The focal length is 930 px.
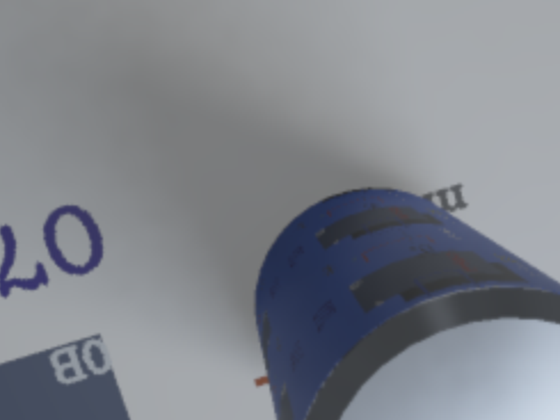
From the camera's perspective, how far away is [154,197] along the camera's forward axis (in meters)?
0.262

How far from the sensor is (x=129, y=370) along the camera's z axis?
0.270 meters

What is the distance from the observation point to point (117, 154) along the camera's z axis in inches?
10.21

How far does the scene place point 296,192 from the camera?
26.5 centimetres

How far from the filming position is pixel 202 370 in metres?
0.272

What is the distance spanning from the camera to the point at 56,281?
26.4cm

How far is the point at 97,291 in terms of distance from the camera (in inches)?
10.44
